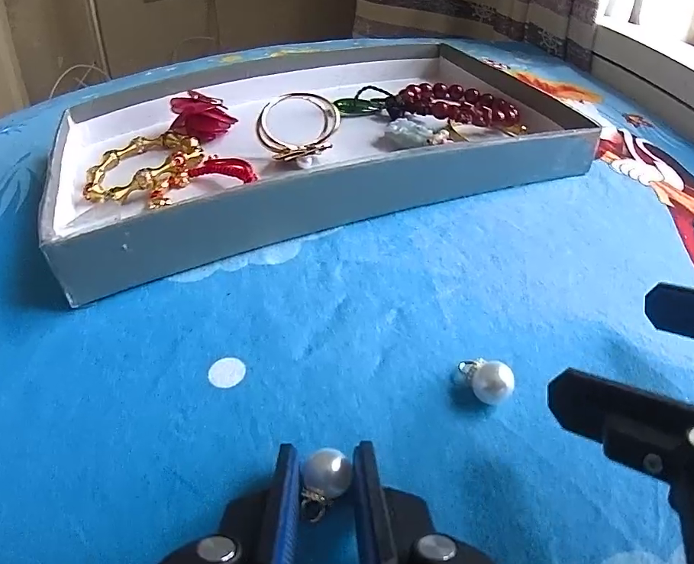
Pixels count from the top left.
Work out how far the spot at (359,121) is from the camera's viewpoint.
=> Roughly 28.5 centimeters from the viewpoint.
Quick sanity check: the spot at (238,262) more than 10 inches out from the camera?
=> Nope.
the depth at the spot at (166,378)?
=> I'd estimate 14.5 centimeters.
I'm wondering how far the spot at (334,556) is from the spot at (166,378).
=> I'd say 7.9 centimeters.
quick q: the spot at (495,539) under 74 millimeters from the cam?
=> Nope.
